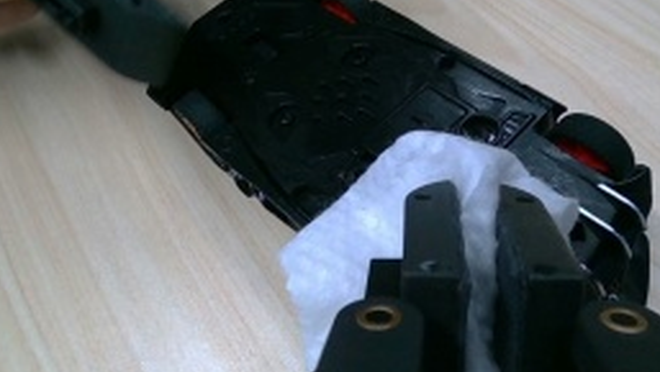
[request] Range to the point at (278, 147) (inches)?
[reply] 6.1in
[request] Give the 3D distance separating the point at (499, 273) and the point at (581, 106). Give it in inches.
[reply] 4.3in
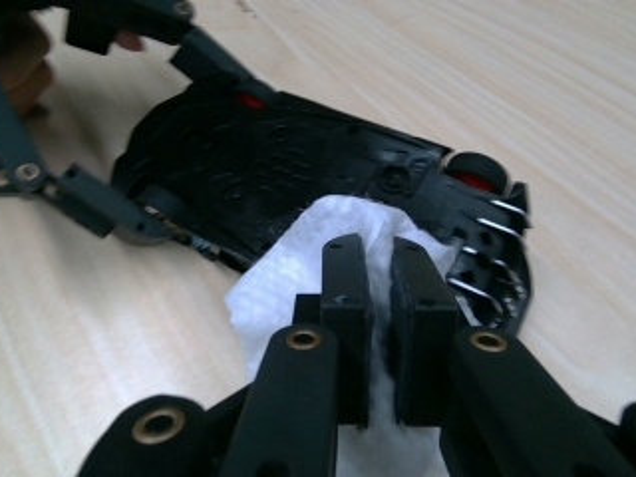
[request] Range to the point at (454, 398) (inches)?
[reply] 2.7in
[request] Give the 3D distance separating the point at (291, 60) and the point at (128, 420). Give it in inches.
[reply] 8.7in
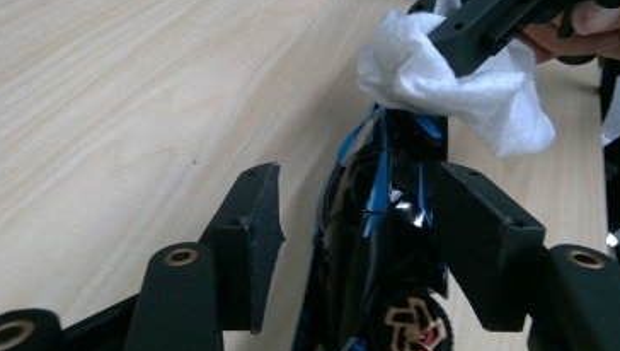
[request] Range to the point at (26, 162) (inches)?
[reply] 6.3in
[request] Give the 3D distance separating the point at (336, 270) and the point at (26, 162). Give it in inches.
[reply] 5.7in
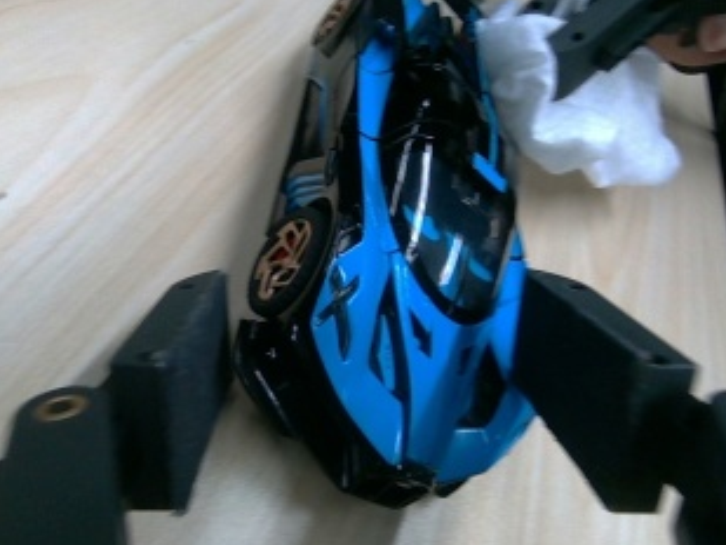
[request] Range to the point at (341, 510) (inches)?
[reply] 4.1in
[request] Give the 3D distance separating the point at (341, 510) and the point at (259, 416). Give it in inches.
[reply] 1.0in
